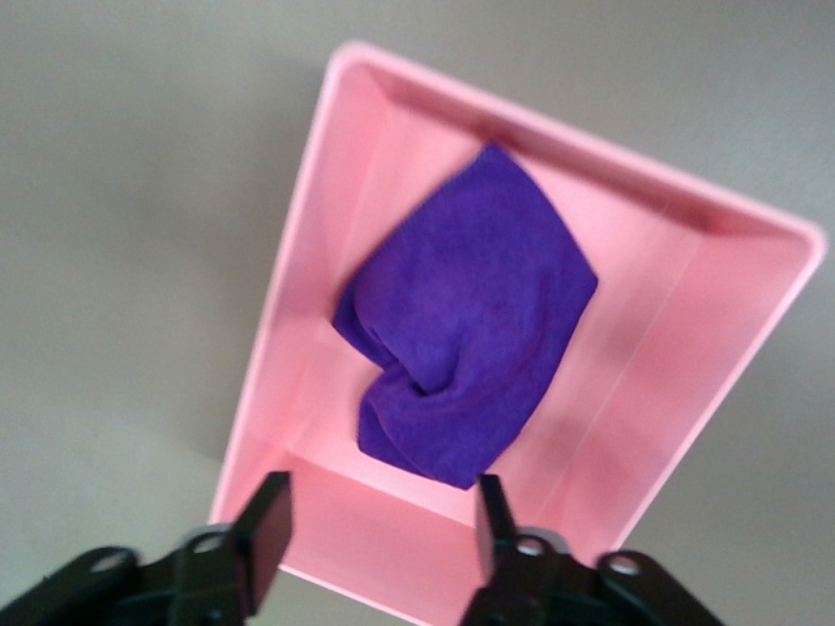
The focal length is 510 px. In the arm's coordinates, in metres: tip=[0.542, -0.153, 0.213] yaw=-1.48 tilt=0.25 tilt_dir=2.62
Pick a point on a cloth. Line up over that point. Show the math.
Cloth: at (465, 305)
Where the gripper would land: (442, 315)
Gap right in the picture ~ 0.016 m
Gap up in the picture ~ 0.007 m
Picture right, in the arm's axes = (cos(yaw), sin(yaw)) = (cos(-1.48), sin(-1.48)) = (0.091, -0.996)
Picture up, in the arm's axes = (-sin(yaw), cos(yaw)) = (0.996, 0.091)
Move = gap right * picture right + gap up * picture up = 0.016 * (0.091, -0.996) + 0.007 * (0.996, 0.091) = (0.008, -0.015) m
New position = tip + move = (0.542, -0.153) + (0.008, -0.015) = (0.550, -0.168) m
Length of the move = sqrt(0.008**2 + (-0.015)**2) = 0.017 m
Lined up to begin with (within 0.02 m)? 0.017 < 0.02, so yes
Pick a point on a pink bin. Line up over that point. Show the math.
Pink bin: at (699, 266)
Where the gripper would land: (442, 315)
Gap right in the picture ~ 0.164 m
Gap up in the picture ~ 0.034 m
Picture right, in the arm's axes = (cos(yaw), sin(yaw)) = (cos(-1.48), sin(-1.48)) = (0.091, -0.996)
Picture up, in the arm's axes = (-sin(yaw), cos(yaw)) = (0.996, 0.091)
Move = gap right * picture right + gap up * picture up = 0.164 * (0.091, -0.996) + 0.034 * (0.996, 0.091) = (0.049, -0.160) m
New position = tip + move = (0.542, -0.153) + (0.049, -0.160) = (0.591, -0.313) m
Length of the move = sqrt(0.049**2 + (-0.160)**2) = 0.167 m
Lined up to begin with (within 0.02 m)? 0.167 >= 0.02, so no
